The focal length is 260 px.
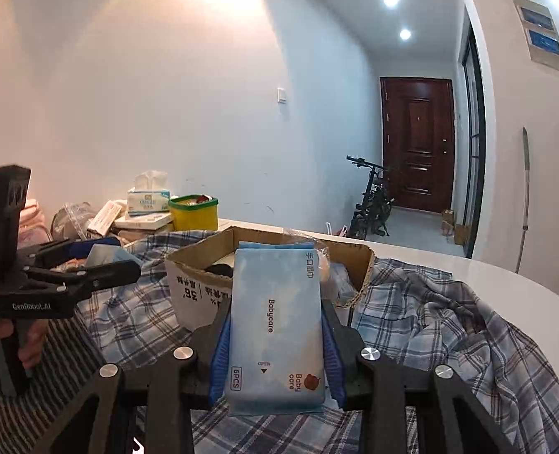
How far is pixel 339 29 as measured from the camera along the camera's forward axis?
1991 mm

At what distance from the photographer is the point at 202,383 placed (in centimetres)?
6.5

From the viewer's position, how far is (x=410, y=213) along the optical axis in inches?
140.89

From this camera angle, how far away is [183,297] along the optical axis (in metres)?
0.266

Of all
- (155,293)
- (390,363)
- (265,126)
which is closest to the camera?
(390,363)

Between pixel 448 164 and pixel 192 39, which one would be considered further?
pixel 448 164

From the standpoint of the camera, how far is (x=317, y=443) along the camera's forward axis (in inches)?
5.71

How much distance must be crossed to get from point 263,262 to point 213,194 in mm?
1042

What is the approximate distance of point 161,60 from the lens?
0.744 m

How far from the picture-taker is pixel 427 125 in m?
3.217

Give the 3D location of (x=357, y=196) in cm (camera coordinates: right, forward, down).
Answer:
(90.4, 285.1, -35.3)

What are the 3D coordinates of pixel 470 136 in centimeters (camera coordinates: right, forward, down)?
(216.6, 216.3, -105.8)

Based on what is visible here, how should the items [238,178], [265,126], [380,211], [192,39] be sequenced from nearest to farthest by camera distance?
1. [192,39]
2. [238,178]
3. [265,126]
4. [380,211]

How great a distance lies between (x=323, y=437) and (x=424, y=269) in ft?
1.203

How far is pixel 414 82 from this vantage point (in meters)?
3.097

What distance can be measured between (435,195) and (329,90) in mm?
2586

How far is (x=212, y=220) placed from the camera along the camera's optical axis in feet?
2.071

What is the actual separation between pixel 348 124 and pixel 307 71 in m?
0.898

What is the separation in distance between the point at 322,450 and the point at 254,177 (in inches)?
50.29

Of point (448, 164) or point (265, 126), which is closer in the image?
point (265, 126)

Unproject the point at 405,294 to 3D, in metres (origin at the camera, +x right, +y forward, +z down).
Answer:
(0.187, 0.335, 0.097)

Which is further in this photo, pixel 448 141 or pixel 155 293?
pixel 448 141
